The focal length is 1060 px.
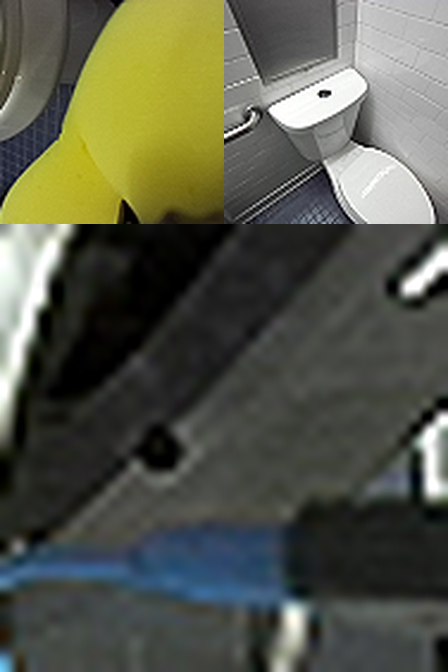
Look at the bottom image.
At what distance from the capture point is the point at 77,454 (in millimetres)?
199

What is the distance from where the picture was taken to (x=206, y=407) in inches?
7.30

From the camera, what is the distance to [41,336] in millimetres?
197

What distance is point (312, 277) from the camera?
0.567 ft

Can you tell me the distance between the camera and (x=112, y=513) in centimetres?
20.4

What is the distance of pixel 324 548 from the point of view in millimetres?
106
